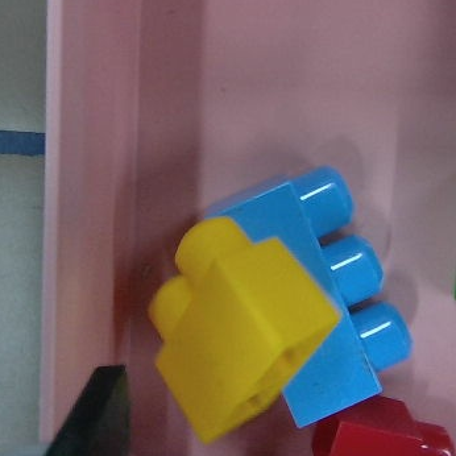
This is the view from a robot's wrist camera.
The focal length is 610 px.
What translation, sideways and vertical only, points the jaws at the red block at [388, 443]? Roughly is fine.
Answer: About 4 centimetres to the right and 7 centimetres down.
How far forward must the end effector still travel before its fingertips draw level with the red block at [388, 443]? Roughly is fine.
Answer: It's 9 centimetres.
